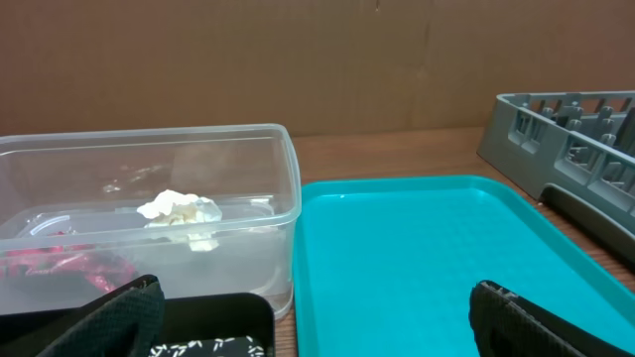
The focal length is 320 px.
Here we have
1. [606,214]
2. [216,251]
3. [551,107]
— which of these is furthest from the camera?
[551,107]

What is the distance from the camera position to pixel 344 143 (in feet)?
1.961

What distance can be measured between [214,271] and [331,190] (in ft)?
0.725

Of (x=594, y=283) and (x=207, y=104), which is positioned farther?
(x=207, y=104)

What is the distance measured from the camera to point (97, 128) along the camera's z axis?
559 millimetres

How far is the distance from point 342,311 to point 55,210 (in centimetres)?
36.3

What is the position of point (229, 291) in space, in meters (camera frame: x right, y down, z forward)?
(-0.073, 0.091, 0.263)

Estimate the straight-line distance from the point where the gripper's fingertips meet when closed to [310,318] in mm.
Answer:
197

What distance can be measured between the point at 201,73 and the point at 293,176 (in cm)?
36.0

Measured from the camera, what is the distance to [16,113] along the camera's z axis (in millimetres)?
531

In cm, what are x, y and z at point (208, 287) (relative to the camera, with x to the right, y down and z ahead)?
(-8.7, 8.5, 25.3)

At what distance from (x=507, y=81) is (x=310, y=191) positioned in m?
0.493

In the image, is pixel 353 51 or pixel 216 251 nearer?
pixel 216 251

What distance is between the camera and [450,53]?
1.944ft

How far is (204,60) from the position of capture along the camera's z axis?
53.0 cm

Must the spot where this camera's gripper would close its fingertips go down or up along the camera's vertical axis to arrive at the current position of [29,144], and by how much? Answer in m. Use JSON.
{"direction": "up", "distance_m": 0.072}

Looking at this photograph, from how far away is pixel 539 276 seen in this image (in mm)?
321

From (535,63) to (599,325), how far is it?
54.0 centimetres

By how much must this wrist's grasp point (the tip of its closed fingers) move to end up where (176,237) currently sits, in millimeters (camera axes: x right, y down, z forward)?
(-98, 6, 127)

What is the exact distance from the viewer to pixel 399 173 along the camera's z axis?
0.504m

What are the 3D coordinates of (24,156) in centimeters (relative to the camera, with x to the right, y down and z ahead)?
(-32.2, -2.6, 34.9)

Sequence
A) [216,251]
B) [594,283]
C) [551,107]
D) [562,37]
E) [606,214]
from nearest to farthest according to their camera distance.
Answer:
[216,251] < [594,283] < [606,214] < [551,107] < [562,37]

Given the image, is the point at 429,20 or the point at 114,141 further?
the point at 429,20

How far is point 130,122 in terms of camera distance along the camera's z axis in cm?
56.2

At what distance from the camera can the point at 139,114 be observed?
1.829ft

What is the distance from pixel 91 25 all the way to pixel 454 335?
0.623 metres

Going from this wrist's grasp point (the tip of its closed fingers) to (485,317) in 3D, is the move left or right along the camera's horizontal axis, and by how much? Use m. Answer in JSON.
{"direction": "right", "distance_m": 0.047}
